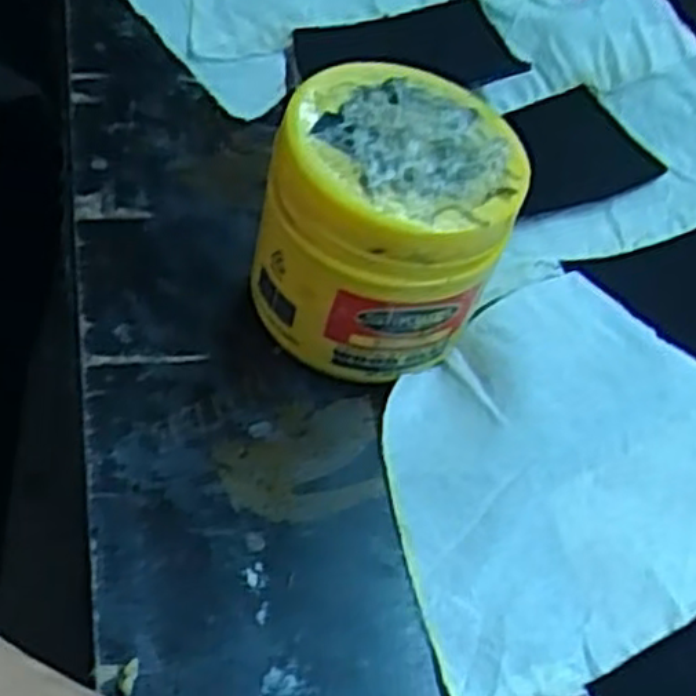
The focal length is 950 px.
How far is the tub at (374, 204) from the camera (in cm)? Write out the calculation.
Edge pixels: (437, 77), (318, 371)
Real size: about 12.5 cm
Apparent size = sqrt((437 - 318)^2 + (371 - 77)^2) = 317 px
Depth = focal length * real size / apparent size = 950 * 12.5 / 317 = 37.5 cm
